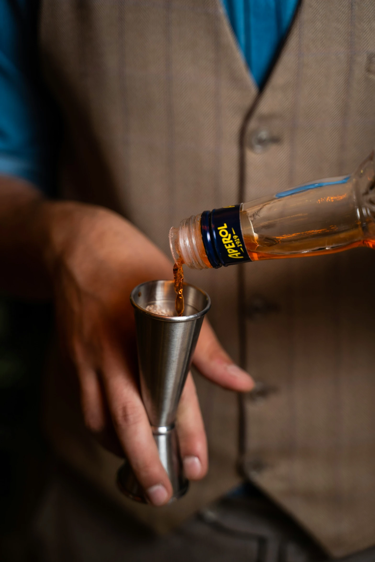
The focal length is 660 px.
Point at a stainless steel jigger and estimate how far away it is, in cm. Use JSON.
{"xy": [165, 370], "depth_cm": 33.8}
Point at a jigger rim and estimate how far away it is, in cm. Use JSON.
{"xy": [169, 318], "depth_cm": 31.4}
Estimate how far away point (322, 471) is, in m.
0.482
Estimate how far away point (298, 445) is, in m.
0.484
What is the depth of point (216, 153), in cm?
42.8
